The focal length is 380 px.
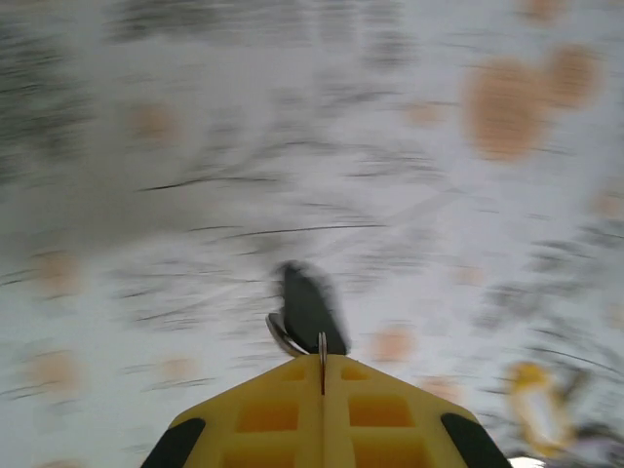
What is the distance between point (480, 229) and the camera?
0.178m

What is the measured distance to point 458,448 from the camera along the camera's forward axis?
2.17 inches

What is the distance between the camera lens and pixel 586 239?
0.196 metres

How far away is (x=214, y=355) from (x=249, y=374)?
0.016 meters

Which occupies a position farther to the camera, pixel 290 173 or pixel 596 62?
pixel 596 62

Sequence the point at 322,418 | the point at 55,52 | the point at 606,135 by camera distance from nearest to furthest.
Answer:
1. the point at 322,418
2. the point at 55,52
3. the point at 606,135

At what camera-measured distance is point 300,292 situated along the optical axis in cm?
15.6

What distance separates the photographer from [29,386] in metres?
0.133

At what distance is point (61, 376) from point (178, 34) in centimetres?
13.0

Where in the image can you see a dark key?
[310,303]

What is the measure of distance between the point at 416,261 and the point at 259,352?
7.8 cm

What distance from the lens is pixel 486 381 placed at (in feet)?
0.611

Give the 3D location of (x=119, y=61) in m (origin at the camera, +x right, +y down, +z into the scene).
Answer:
(-0.069, -0.061, 0.132)

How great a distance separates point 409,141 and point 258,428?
13.0 cm

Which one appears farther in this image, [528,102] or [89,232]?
[528,102]

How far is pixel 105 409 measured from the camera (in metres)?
0.140

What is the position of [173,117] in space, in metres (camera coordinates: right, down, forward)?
(-0.052, -0.043, 0.138)

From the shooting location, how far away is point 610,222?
0.200 m
